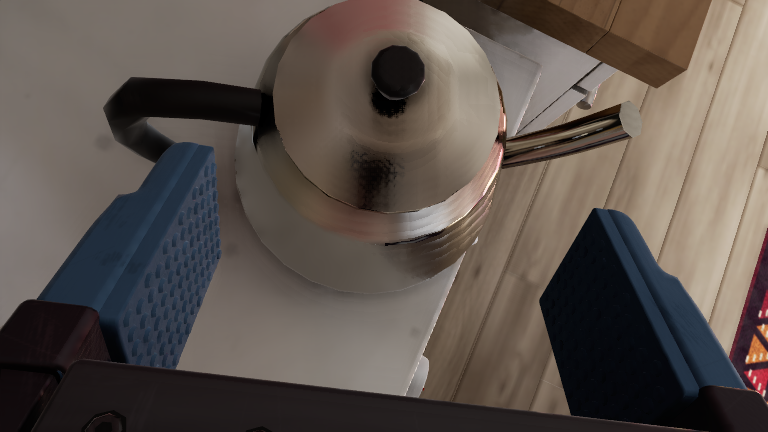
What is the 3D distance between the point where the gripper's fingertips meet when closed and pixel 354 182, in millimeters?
103

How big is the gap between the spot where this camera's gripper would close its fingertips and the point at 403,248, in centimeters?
13.2

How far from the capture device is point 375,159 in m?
0.227

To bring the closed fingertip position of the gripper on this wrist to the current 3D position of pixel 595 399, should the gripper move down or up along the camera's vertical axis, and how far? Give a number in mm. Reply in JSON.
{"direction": "down", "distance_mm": 37}

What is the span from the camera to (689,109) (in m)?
1.411

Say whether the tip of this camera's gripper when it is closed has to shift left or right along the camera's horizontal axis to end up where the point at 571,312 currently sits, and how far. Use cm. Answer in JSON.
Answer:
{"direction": "right", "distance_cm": 4.5}

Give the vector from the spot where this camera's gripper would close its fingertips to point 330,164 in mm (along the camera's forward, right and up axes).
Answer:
(98, -29, 29)

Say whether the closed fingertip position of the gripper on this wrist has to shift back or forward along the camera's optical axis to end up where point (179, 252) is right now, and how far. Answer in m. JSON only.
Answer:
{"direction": "back", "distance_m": 0.033}

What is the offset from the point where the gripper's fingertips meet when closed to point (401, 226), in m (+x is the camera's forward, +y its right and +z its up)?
(0.115, 0.006, -0.001)

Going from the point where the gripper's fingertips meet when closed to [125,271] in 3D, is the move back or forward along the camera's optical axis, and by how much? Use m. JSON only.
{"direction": "back", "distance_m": 0.049}

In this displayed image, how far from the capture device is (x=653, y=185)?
136.0 cm

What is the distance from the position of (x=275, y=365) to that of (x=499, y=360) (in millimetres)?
986

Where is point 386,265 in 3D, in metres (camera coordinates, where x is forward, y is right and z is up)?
(0.284, 0.001, -0.029)

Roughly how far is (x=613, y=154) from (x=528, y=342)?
0.581 meters

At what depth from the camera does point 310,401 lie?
0.208 ft

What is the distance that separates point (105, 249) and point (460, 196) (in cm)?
18.9

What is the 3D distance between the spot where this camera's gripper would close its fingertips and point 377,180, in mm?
101

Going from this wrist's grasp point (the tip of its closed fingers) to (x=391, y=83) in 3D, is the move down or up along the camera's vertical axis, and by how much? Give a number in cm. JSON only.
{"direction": "up", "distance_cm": 6.1}

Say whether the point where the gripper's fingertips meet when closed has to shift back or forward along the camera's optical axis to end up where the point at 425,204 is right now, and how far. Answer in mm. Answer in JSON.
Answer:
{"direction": "forward", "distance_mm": 106}

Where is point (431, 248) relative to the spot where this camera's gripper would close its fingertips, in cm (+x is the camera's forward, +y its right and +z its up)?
(14.6, 2.4, -1.4)
